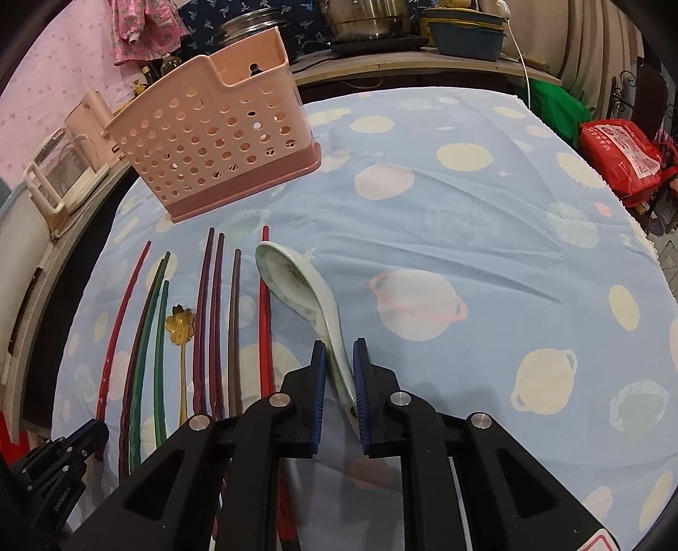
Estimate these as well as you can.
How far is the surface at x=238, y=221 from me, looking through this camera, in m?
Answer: Depth: 0.211 m.
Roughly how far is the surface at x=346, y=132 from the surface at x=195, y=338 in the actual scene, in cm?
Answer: Close to 25.4 cm.
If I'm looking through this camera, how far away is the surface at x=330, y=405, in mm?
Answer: Looks like 115 mm.
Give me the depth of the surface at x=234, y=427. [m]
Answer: Somewhere near 0.067 m.
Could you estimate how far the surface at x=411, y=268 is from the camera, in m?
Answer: Its depth is about 0.145 m.
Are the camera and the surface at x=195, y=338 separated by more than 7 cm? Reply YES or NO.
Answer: YES
